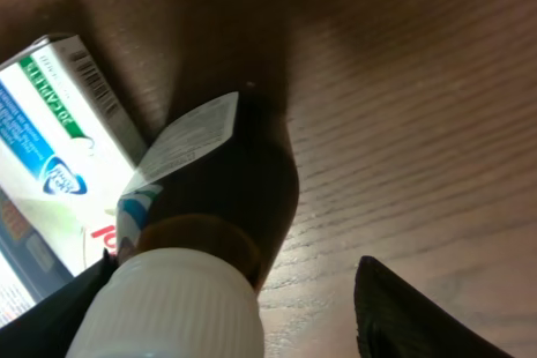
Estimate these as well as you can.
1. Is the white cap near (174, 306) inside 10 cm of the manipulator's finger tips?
Yes
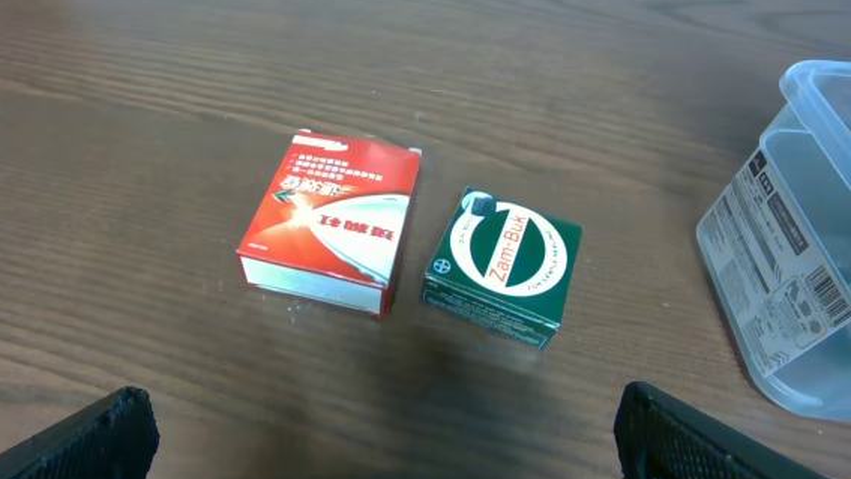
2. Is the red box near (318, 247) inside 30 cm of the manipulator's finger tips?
Yes
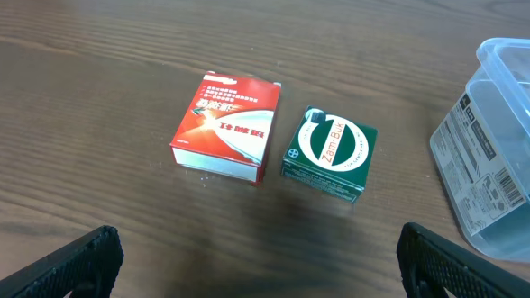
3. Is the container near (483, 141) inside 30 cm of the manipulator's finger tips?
Yes
